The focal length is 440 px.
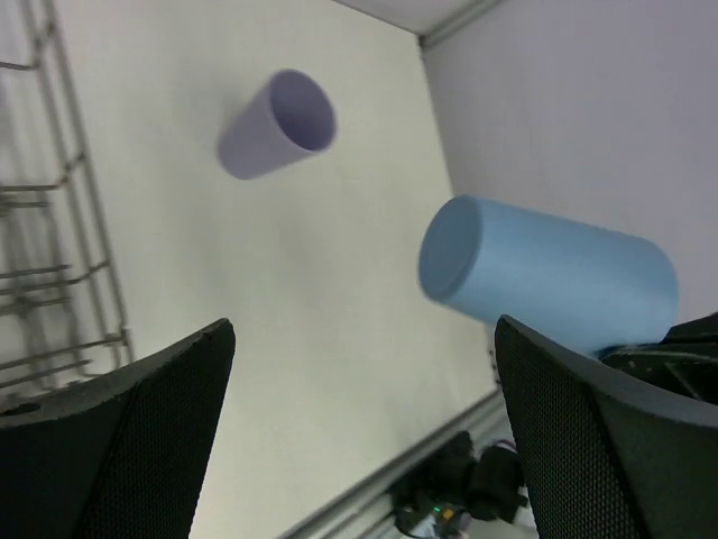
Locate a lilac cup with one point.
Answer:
[278,124]

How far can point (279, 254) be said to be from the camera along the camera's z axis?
53.9 cm

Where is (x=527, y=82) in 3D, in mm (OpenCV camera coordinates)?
(290, -337, 780)

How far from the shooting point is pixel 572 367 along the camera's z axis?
0.095 meters

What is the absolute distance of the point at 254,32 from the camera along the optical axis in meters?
0.568

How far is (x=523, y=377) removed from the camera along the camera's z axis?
117mm

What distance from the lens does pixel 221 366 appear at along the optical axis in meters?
0.138

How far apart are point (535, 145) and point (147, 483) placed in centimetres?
82.7

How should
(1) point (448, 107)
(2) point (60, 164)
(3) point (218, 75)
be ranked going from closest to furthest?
(2) point (60, 164)
(3) point (218, 75)
(1) point (448, 107)

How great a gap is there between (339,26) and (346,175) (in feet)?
0.822

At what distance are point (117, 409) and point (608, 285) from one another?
0.734ft

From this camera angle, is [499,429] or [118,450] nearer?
[118,450]

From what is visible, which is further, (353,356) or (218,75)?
(353,356)

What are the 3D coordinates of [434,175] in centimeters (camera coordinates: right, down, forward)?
(12.7, -17.5, 80.5)

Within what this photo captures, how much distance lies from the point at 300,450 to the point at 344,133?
1.453ft

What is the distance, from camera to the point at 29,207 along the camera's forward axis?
1.205ft

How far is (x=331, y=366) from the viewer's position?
0.565m

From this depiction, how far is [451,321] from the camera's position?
0.767 m
